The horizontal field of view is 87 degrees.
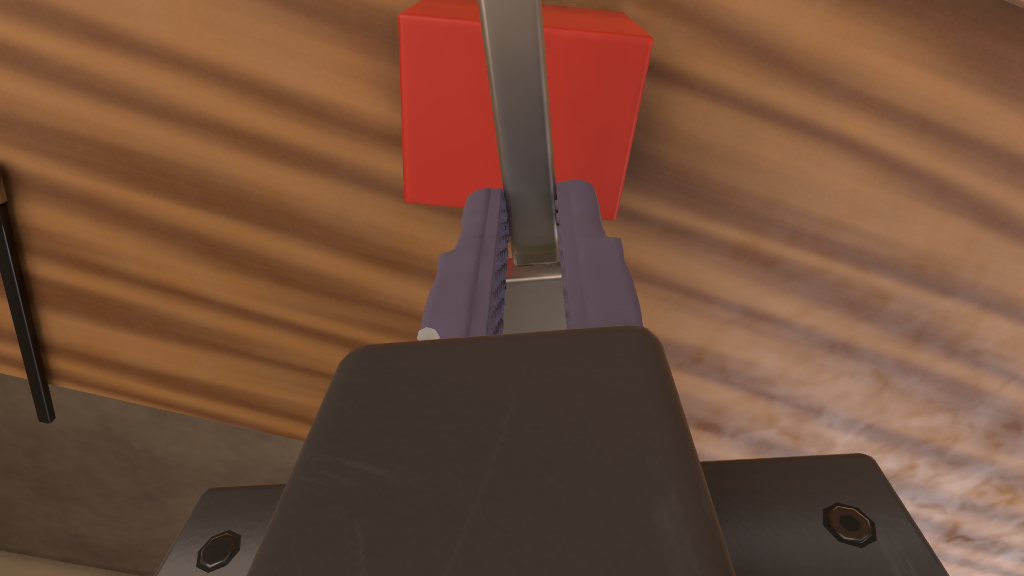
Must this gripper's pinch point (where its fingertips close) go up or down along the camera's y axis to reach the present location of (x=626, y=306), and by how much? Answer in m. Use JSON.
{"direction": "down", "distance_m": 0.028}

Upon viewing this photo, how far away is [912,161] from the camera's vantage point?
0.313 m

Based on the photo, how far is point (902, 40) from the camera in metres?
0.278

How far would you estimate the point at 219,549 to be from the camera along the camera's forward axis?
0.197ft

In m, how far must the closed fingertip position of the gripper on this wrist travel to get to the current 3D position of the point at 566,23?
0.099

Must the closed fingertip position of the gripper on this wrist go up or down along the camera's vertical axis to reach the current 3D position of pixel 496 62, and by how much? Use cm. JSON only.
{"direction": "up", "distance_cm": 3.5}

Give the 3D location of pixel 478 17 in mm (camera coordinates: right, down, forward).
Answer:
(-13, -107, 212)

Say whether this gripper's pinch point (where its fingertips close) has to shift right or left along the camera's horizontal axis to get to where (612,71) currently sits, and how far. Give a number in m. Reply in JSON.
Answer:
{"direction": "right", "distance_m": 0.034}

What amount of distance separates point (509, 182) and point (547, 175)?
1.1cm

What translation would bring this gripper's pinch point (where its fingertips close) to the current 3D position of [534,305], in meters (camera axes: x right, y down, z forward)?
(0.001, 0.030, 0.010)

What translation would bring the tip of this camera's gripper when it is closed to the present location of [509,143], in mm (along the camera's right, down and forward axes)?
(-7, -17, -13)

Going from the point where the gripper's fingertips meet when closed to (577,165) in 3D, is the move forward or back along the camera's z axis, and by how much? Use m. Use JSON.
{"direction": "forward", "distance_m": 0.070}

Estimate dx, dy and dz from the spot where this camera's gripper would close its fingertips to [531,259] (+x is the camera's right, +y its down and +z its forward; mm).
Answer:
(0, 15, 8)

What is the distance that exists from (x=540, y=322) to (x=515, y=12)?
93 mm

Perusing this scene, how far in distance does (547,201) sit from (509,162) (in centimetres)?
1.7

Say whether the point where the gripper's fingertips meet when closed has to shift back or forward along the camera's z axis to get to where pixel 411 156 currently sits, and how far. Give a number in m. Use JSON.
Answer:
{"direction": "forward", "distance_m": 0.070}

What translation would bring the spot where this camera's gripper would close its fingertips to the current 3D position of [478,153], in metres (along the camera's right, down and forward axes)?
(-0.021, -0.035, 0.069)

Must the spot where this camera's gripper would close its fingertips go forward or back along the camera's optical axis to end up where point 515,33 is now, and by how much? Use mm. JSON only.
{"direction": "back", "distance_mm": 29}

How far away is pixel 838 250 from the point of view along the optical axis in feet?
1.135

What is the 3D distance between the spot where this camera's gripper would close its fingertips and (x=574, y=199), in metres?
0.022
